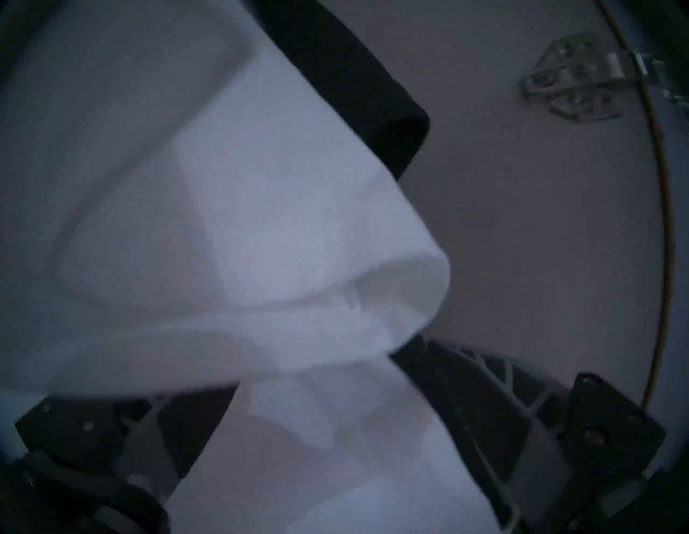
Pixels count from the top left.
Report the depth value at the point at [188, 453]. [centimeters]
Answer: 6.7
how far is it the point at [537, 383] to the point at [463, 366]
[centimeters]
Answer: 2.5
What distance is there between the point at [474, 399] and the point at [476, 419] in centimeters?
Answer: 0.7
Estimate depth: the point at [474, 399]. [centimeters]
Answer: 8.0
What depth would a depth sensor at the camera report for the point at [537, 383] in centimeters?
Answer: 6.7
